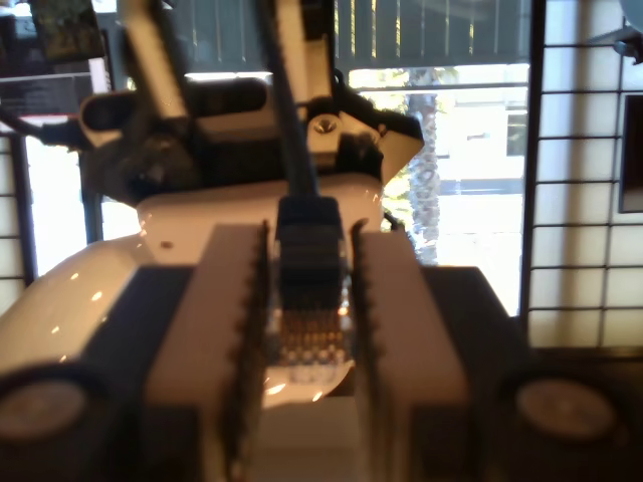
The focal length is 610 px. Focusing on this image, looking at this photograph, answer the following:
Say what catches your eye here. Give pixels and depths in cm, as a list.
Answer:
- plug [312, 291]: 10.3 cm

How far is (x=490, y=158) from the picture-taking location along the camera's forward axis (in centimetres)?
251.9

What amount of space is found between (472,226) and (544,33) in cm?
83.4

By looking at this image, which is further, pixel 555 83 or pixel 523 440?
pixel 555 83

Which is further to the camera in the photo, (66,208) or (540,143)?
(66,208)

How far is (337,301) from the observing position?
0.102 meters

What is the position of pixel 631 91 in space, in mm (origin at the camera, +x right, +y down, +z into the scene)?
(1024, -502, 2024)

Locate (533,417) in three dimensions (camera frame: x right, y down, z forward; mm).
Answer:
(22, 18, 64)

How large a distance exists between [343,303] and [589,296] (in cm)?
236.7

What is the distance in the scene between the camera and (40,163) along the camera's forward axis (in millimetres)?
2481

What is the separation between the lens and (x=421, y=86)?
2627mm

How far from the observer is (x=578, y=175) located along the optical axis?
7.040ft

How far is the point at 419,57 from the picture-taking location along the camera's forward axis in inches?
101.95

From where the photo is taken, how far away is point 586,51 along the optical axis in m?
2.039

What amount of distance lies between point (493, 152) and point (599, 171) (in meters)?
0.477

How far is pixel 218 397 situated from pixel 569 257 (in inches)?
92.33

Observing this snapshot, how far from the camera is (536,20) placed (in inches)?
81.20

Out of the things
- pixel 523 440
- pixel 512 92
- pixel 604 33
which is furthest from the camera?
pixel 512 92
